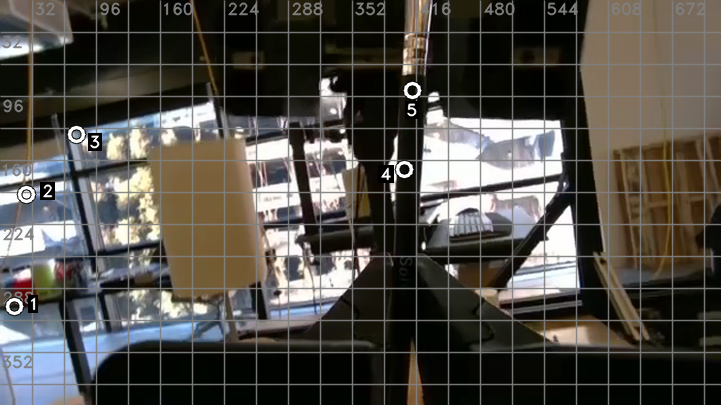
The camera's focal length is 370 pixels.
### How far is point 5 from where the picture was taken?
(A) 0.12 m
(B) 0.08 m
B

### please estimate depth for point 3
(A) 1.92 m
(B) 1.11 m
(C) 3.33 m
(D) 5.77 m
C

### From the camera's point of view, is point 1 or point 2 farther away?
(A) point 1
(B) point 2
B

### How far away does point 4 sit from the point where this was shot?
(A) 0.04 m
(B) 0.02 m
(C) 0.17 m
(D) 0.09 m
D

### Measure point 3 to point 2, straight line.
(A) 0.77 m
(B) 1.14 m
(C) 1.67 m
A

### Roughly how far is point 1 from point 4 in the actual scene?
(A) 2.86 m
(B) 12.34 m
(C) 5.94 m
A

